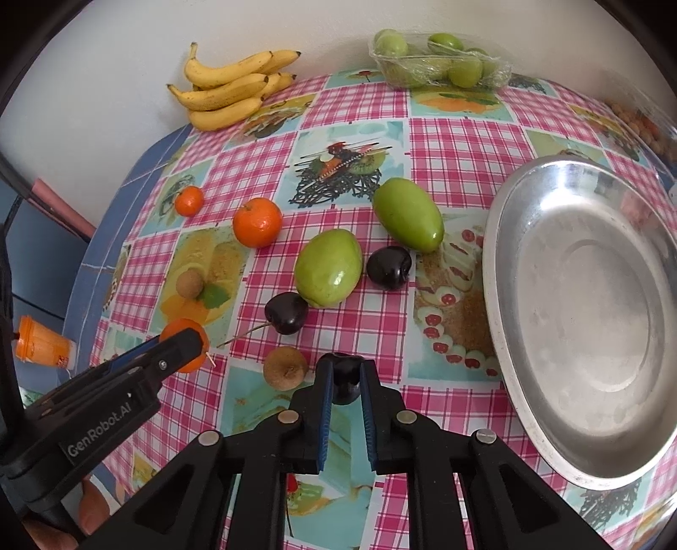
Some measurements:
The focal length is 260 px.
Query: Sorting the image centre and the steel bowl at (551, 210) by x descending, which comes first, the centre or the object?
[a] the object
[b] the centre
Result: a
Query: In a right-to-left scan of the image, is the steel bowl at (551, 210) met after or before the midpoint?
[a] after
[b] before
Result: b
